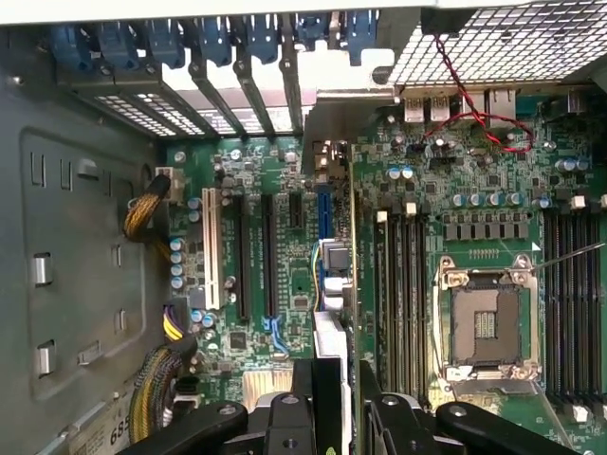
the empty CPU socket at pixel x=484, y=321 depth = 10.7 inches.
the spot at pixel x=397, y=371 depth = 10.7 inches.
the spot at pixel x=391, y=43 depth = 6.8 inches.
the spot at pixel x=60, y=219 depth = 6.7 inches.
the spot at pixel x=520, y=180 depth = 10.6 inches.
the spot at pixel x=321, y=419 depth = 4.8 inches.
